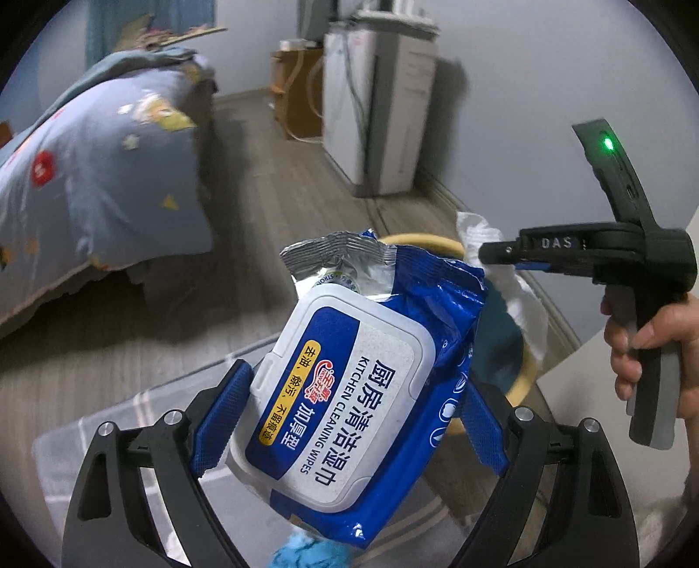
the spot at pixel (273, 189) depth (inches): 35.3
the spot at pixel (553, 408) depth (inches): 16.9
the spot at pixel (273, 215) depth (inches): 31.4
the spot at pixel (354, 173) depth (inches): 32.6
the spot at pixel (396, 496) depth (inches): 3.1
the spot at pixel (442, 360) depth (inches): 3.9
